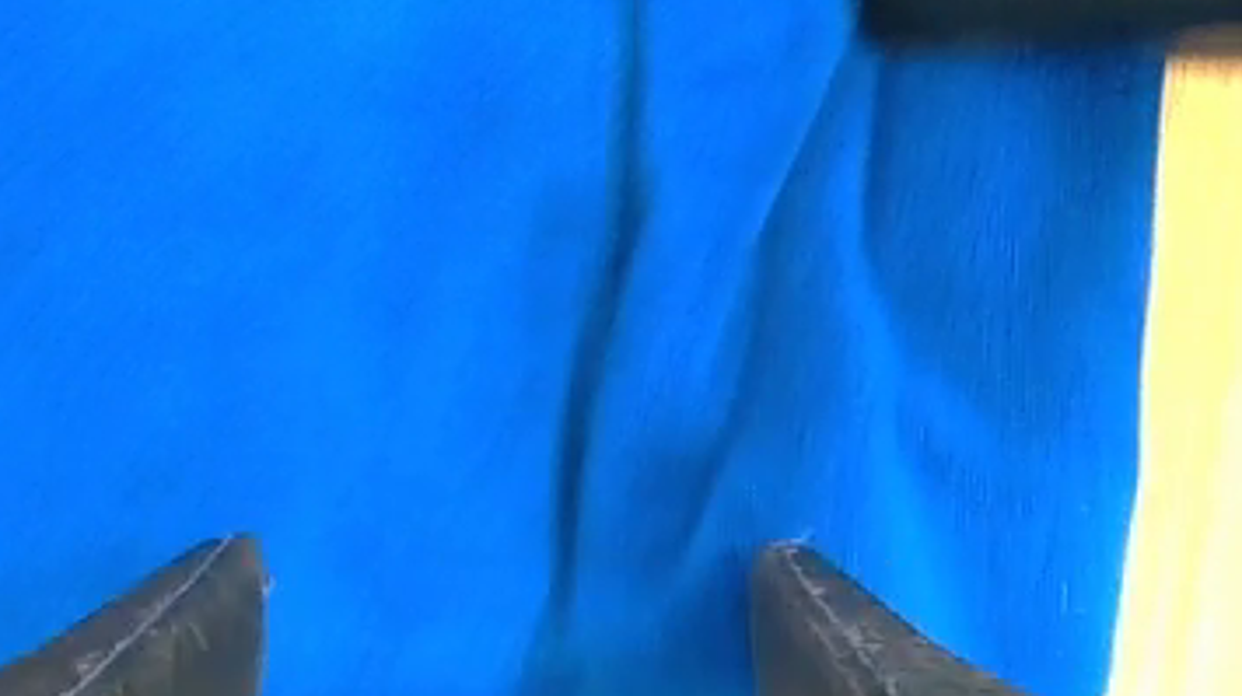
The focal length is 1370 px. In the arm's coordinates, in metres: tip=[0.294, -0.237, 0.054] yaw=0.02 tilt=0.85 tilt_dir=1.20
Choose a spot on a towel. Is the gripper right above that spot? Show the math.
Towel: pixel (110, 64)
Spot straight below the gripper: (401, 507)
Error right in the picture: about -0.035 m
Error up in the picture: about 0.056 m
Picture right, in the arm's axes = (cos(yaw), sin(yaw)) = (cos(0.02), sin(0.02)) = (1.000, 0.020)
Picture up, in the arm's axes = (-sin(yaw), cos(yaw)) = (-0.020, 1.000)
Move = error right * picture right + error up * picture up = -0.035 * (1.000, 0.020) + 0.056 * (-0.020, 1.000) = (-0.036, 0.055) m
Target = tip + move = (0.294, -0.237) + (-0.036, 0.055) = (0.258, -0.182) m
Length of the move = sqrt((-0.036)^2 + 0.055^2) = 0.066 m
Lined up (within 0.02 m)? 0.066 >= 0.02, so no
